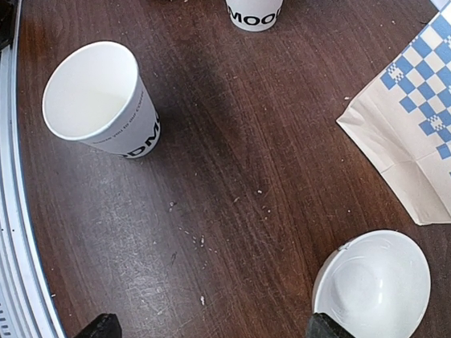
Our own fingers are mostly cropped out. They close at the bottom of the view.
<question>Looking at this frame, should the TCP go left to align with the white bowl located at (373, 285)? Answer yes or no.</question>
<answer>No.</answer>
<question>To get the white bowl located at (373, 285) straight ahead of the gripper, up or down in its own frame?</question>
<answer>Down.</answer>
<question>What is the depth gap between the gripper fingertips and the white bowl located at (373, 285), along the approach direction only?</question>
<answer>10.9 centimeters.</answer>
